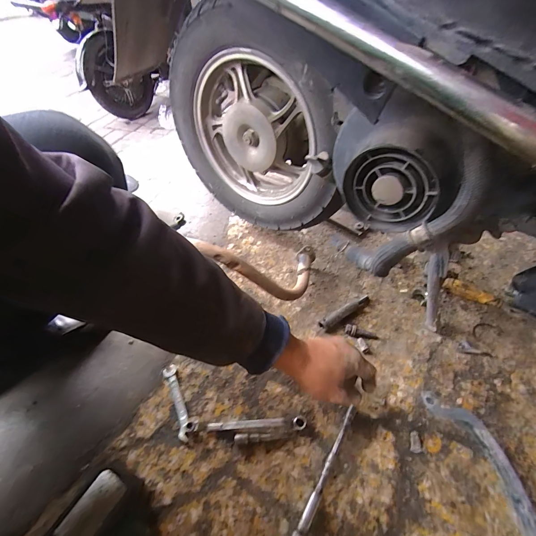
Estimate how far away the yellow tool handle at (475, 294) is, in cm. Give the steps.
Opposite edges: (443, 283), (500, 304)
Actual size across the line of sight ≈ 11.6 cm
Size in pixels = √((500 − 443)² + (304 − 283)²) = 61 px
Focal length ≈ 300 px
Depth = focal length × actual size / size in pixels = 300 × 11.6 / 61 = 57.0 cm
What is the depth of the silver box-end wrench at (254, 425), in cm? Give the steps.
Opposite edges: (186, 425), (306, 423)
Actual size across the line of sight ≈ 17.0 cm
Size in pixels = √((306 − 186)² + (425 − 423)²) = 120 px
Depth = focal length × actual size / size in pixels = 300 × 17.0 / 120 = 42.5 cm
